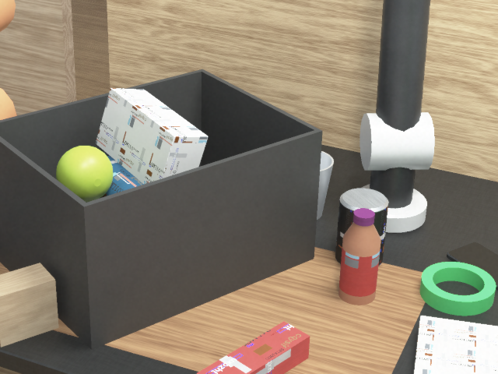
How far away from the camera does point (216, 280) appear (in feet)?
4.871

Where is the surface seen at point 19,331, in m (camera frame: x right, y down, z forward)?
(-0.312, 0.196, 1.388)

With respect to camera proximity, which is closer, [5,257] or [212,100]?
[5,257]

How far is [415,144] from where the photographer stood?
162.4cm

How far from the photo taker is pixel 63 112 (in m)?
1.559

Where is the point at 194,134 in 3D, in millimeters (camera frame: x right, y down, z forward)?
(-77, -75, 1456)

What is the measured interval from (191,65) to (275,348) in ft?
2.755

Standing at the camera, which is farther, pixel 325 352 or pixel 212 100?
pixel 212 100

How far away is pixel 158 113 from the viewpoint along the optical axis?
149.0 centimetres

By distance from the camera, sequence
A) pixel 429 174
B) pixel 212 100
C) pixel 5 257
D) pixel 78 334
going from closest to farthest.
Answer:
pixel 78 334, pixel 5 257, pixel 212 100, pixel 429 174

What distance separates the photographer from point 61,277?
1399 millimetres

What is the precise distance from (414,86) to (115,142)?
47.3cm

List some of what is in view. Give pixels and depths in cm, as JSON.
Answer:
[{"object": "bottle", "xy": [359, 259], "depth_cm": 145.8}]

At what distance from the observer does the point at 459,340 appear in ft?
4.532

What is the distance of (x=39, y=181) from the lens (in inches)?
53.91

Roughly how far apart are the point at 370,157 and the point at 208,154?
292 mm

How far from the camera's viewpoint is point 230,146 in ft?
5.548

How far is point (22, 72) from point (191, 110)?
166.8 centimetres
